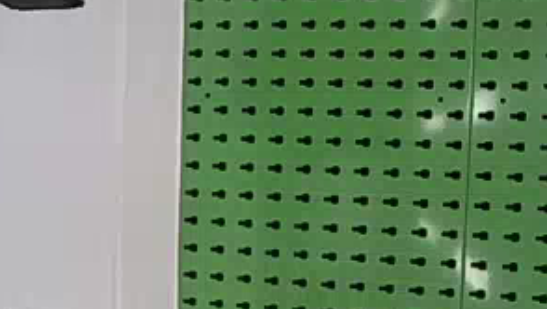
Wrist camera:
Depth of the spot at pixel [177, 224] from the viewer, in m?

In this image, the depth of the spot at pixel [177, 224] is roughly 0.72 metres.

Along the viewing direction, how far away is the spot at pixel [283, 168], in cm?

The depth of the spot at pixel [283, 168] is 70 centimetres.

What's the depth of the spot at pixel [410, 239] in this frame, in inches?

The spot at pixel [410, 239] sits 27 inches from the camera.

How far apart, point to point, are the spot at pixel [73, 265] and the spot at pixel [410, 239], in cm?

From the spot at pixel [73, 265] to the spot at pixel [410, 239] it is 51 centimetres.

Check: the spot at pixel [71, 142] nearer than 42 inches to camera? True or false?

True

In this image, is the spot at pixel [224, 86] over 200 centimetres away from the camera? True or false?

False

